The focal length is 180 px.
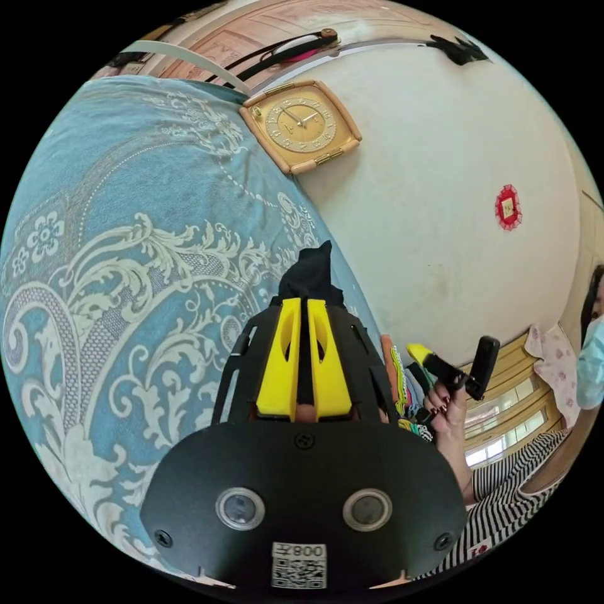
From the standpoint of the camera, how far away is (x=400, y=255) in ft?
3.069

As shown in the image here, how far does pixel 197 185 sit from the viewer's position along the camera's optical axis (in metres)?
0.198

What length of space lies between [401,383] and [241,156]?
1282mm

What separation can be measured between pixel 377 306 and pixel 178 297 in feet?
4.002

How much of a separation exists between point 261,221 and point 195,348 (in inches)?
11.12

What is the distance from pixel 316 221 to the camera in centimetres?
73.5

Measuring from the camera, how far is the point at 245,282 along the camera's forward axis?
0.235 m

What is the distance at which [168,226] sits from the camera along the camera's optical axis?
0.149m

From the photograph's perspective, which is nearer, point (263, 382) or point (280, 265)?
point (263, 382)

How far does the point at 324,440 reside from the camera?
0.047 m

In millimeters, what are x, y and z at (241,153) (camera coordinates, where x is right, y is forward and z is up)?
(-166, 339, 402)

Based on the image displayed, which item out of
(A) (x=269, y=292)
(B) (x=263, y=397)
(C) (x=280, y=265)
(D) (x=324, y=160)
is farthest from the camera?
(D) (x=324, y=160)

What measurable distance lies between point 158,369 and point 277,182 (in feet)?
1.981

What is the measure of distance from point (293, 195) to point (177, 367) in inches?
26.13

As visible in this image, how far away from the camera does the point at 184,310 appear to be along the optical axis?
0.474 ft

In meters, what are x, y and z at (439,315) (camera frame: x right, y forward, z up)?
(1.069, 1.168, -0.066)

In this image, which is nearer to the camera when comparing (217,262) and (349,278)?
(217,262)

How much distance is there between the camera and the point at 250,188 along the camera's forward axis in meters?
0.330

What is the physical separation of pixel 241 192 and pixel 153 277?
0.881 ft

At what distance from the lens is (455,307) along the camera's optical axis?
1.095 meters

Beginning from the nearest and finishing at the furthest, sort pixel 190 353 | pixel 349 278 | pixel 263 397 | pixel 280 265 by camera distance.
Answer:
pixel 263 397, pixel 190 353, pixel 280 265, pixel 349 278

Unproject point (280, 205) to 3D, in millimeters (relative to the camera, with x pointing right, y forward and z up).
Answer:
(-70, 452, 289)

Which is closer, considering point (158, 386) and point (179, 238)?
point (158, 386)
